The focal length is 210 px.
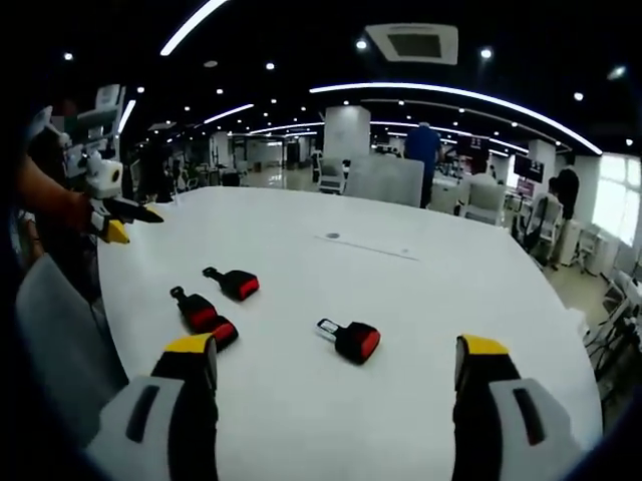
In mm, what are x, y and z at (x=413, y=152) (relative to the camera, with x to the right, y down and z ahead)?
(1047, -1161, 2271)

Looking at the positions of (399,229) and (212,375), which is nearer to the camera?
(212,375)

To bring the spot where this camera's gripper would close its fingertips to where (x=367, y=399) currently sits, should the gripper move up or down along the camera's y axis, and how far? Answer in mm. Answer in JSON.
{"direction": "down", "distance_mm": 110}

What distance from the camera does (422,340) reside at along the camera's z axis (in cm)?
27.2

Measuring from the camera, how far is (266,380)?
211mm

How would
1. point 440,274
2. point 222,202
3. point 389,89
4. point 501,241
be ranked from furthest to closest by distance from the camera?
point 389,89, point 222,202, point 501,241, point 440,274

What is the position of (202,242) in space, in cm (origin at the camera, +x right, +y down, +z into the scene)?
(-38.5, -1.6, 56.6)

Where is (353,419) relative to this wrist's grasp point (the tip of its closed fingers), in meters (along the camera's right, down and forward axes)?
(0.023, 0.121, 0.044)

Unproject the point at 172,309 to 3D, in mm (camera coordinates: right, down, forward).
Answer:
(-284, 112, 297)

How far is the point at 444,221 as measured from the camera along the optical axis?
844 millimetres

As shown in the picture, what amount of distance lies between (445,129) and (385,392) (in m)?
6.501

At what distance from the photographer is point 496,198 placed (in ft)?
5.530

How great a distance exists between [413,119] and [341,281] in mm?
6387

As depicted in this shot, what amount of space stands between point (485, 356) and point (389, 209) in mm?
957

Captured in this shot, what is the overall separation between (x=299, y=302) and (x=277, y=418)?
8.13 inches

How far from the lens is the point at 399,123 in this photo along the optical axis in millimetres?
5164

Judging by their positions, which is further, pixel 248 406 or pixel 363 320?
pixel 363 320

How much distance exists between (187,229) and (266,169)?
5.922 m

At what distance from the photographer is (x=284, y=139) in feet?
18.644

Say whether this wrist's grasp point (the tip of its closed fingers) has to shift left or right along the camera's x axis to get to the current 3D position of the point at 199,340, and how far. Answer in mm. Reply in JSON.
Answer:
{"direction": "left", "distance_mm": 76}

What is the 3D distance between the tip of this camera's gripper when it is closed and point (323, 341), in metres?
0.166

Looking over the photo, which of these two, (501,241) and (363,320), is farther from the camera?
(501,241)

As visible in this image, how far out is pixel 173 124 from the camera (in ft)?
13.969

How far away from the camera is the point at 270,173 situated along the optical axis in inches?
231.57

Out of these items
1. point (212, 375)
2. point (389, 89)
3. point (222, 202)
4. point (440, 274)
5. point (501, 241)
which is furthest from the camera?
point (389, 89)

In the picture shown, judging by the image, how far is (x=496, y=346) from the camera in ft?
0.248

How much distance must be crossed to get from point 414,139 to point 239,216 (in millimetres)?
2338
